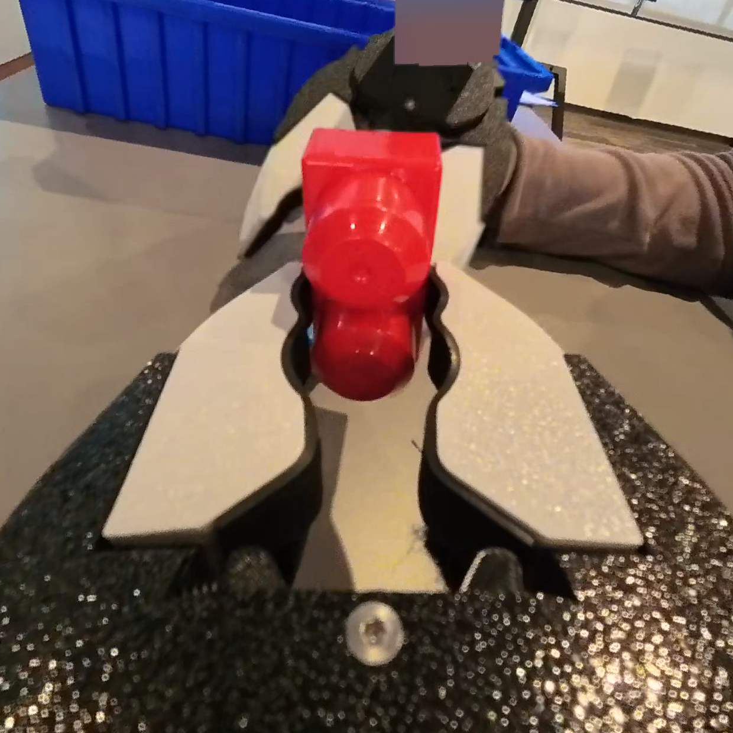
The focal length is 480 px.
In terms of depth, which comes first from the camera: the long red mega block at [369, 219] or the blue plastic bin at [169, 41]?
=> The long red mega block.
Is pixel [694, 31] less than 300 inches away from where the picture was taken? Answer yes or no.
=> Yes.
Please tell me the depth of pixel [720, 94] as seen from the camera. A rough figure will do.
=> 376 centimeters.
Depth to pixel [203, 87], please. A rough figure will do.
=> 35 centimeters.
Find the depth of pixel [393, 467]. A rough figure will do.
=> 20 centimeters.
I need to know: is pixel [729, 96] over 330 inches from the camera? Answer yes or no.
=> No.
